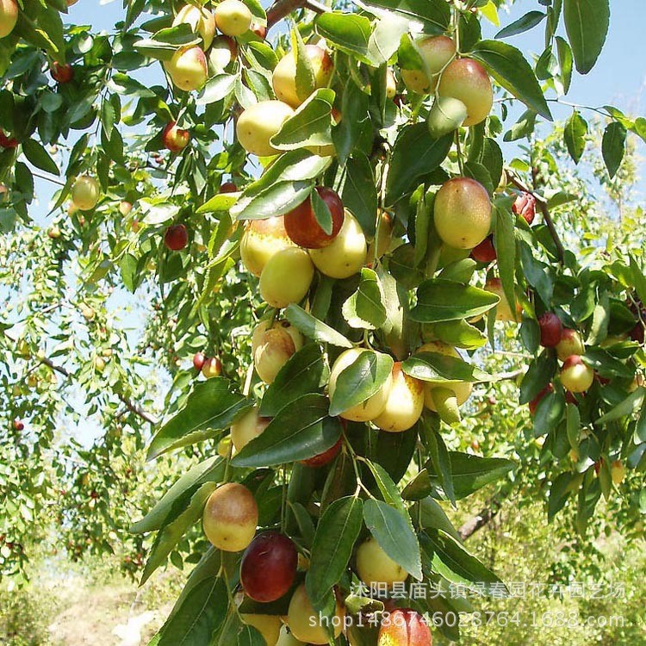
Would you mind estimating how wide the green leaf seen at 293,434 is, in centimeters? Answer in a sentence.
The green leaf seen at 293,434 is approximately 2.7 centimeters in width.

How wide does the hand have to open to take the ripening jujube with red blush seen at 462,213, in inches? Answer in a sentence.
The width across the ripening jujube with red blush seen at 462,213 works out to 1.1 inches.

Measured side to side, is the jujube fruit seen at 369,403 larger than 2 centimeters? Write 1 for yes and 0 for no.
1

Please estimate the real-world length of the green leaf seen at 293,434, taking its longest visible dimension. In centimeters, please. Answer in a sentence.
The maximum extent of the green leaf seen at 293,434 is roughly 5.4 centimeters.

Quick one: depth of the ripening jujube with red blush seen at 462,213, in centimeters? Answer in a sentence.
Relative to the camera, the ripening jujube with red blush seen at 462,213 sits at a depth of 54.4 centimeters.

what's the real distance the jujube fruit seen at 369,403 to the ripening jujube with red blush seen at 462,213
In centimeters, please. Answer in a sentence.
The real-world distance between the jujube fruit seen at 369,403 and the ripening jujube with red blush seen at 462,213 is approximately 11.0 centimeters.

